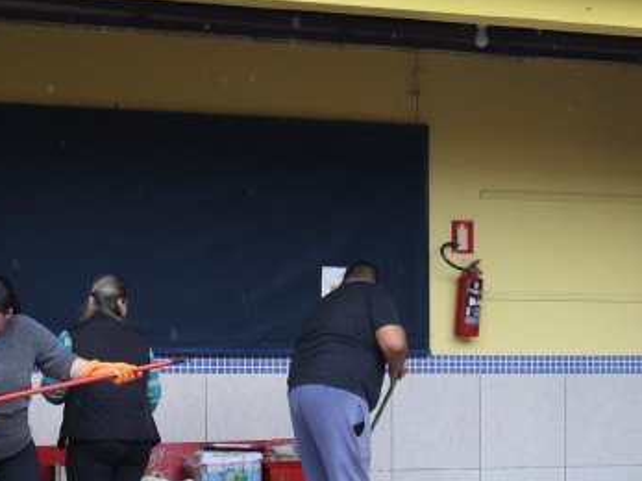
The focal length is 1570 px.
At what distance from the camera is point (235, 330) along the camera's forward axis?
29.4ft

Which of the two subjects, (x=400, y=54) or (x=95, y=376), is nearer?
(x=95, y=376)

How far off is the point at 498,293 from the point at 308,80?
1.71 m

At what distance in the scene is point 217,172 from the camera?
9004 millimetres

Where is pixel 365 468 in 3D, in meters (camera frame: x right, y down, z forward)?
(0.21, 1.10, 7.48)

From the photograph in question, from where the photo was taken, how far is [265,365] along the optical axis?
9.02m

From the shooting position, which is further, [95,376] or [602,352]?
[602,352]

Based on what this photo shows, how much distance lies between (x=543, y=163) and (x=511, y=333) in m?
1.07

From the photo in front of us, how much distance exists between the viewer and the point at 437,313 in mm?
9344

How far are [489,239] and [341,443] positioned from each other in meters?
2.48

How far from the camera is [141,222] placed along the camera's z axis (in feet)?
29.0

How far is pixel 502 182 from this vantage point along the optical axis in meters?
9.57

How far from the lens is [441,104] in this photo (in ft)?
31.2

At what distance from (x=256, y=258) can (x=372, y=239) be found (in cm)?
72

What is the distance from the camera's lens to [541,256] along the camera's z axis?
31.5 ft

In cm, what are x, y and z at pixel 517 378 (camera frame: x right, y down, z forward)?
(119, 83, 944)

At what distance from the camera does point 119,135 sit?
29.1 feet

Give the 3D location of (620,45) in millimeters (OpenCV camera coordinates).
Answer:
(1823, -1185, 9595)

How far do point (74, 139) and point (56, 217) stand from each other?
44cm

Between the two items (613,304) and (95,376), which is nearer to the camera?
(95,376)

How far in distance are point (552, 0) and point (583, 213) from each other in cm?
238
